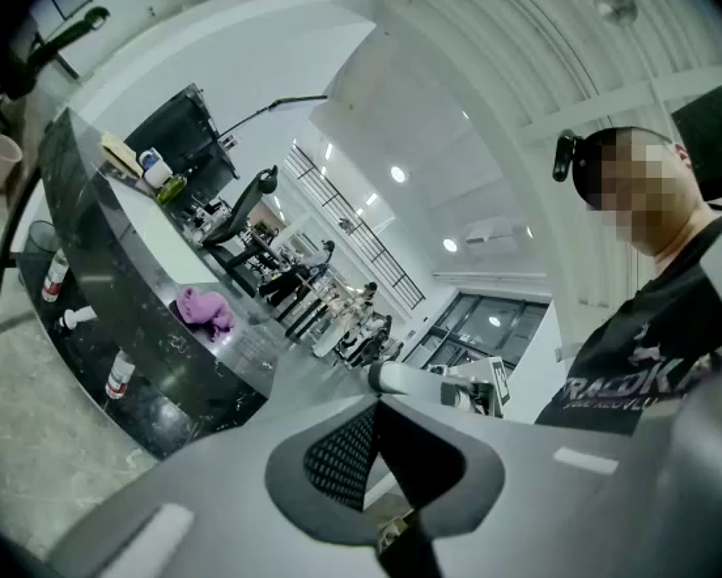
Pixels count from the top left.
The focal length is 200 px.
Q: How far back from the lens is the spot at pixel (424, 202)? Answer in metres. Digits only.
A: 5.51
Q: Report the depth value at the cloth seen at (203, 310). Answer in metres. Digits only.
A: 0.30
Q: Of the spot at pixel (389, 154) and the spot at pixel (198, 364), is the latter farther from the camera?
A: No
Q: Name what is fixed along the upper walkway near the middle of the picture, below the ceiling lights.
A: It is a dark metal railing.
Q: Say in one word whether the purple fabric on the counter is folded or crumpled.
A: Crumpled
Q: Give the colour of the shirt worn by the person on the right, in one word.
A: Black
